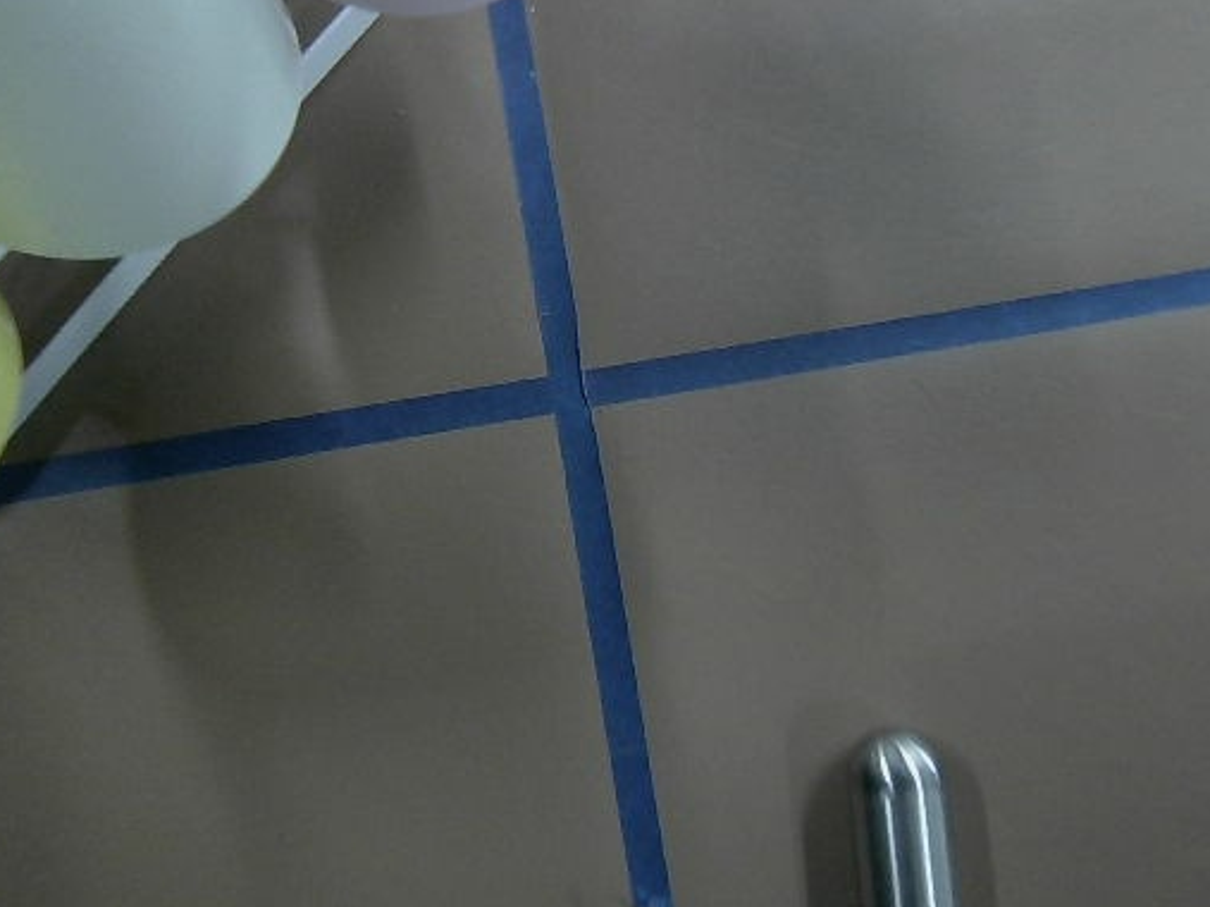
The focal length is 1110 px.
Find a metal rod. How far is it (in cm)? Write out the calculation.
Pixel: (903, 817)
Edge pixels: (862, 857), (950, 847)
Apparent size = √((950 - 862)² + (857 - 847)²) = 89 px
True size ≈ 2.2 cm
Distance from the camera = focal length × true size / apparent size = 1110 × 2.2 / 89 = 27.4 cm
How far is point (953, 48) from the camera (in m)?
0.297
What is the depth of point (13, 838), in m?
0.274
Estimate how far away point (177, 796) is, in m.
0.277
